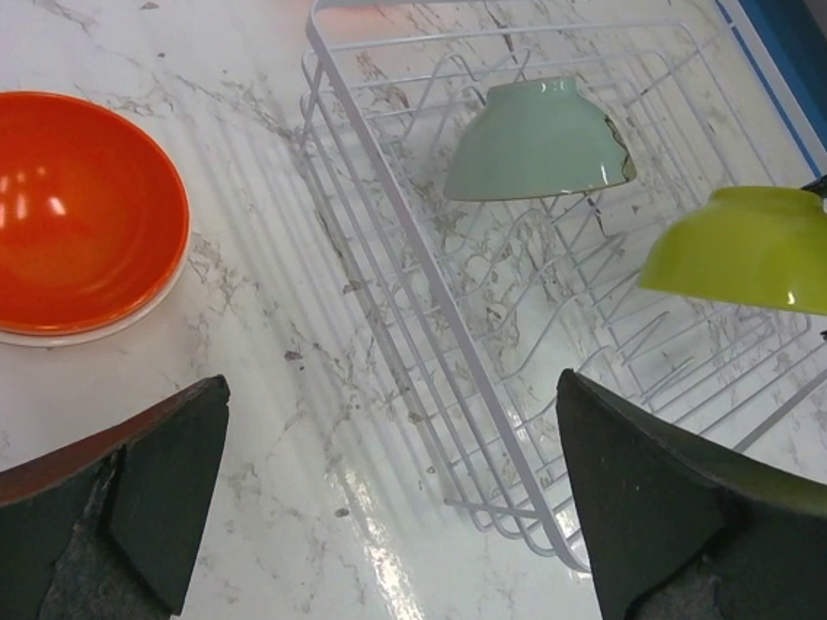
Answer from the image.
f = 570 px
Within 43 mm, is the end effector aimed at the pale green bowl near (539, 140)? True or false?
false

if the hand moves 300 mm straight ahead, does it still fall short of the pale green bowl near (539, 140)
True or false?
false

What forward distance along the tool axis separates the fingertips from the orange bowl near (57, 205)? Answer in a sentence.
Ignoring sideways offset, the orange bowl near (57, 205) is ahead of the fingertips along the approach axis by 131 mm.

Which side of the fingers is the lime green bowl near (762, 248) on, and how far over? Answer in a sentence.
The horizontal offset in the image from the tool tip to the lime green bowl near (762, 248) is 175 mm to the right.

The orange bowl near (57, 205), relative to the gripper: left side or right side? Answer in a sentence.
To reach the orange bowl near (57, 205), the hand has to go left.

In which direction and by how much should the end effector translate sideways to align with the rack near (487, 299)? Answer in a sentence.
The lateral shift required before the jaws line up with the rack is 67 mm to the right.

How far should I advance the hand so its fingertips are level with the rack? Answer in a sentence.
Looking down the gripper's axis, the fingertips are behind the rack by 192 mm.

